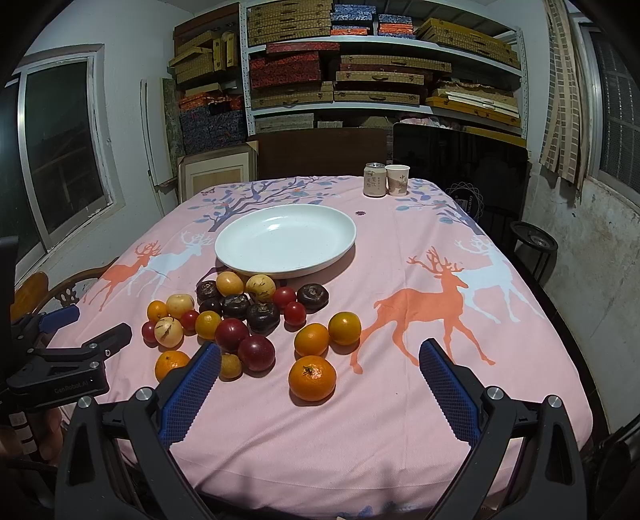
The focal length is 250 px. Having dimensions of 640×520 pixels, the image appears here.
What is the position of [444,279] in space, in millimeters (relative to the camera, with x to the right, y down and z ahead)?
(195, 11, 359)

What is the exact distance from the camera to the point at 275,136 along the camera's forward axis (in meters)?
1.40

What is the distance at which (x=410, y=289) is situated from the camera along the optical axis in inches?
13.35

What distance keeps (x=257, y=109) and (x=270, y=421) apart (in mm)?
1694

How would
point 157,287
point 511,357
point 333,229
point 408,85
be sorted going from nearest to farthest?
point 511,357 < point 157,287 < point 333,229 < point 408,85

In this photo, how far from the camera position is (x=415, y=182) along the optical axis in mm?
774

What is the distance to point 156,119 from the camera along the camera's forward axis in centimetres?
119.3

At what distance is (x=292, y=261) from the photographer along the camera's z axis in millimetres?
410

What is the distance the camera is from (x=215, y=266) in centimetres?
42.1

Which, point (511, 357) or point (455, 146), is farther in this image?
point (455, 146)

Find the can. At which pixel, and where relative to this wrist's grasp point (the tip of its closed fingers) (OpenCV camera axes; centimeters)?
[375,180], offset (14.7, -29.2, 51.1)

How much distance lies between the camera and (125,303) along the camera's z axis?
0.34 m

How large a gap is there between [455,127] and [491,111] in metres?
0.30

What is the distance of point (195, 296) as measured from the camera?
13.95 inches

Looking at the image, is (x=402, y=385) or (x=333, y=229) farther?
(x=333, y=229)

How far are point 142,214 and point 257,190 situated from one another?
1146mm

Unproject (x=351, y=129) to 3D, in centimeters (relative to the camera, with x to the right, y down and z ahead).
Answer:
(18.0, -88.6, 133.6)

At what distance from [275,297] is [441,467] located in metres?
0.28
